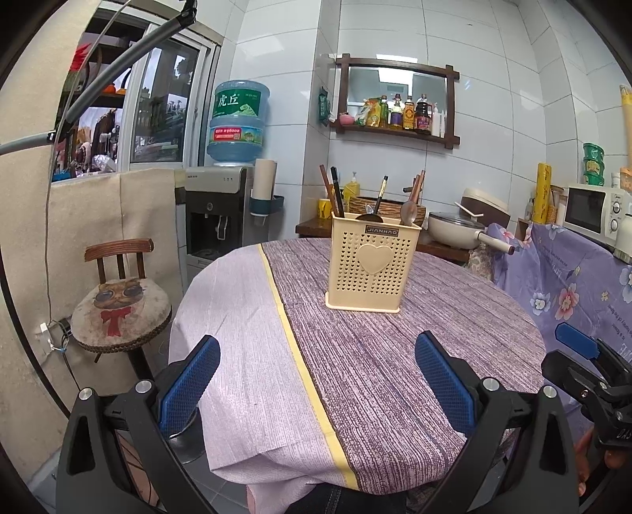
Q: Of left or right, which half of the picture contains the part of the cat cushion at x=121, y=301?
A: Left
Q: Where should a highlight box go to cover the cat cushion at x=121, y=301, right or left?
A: Left
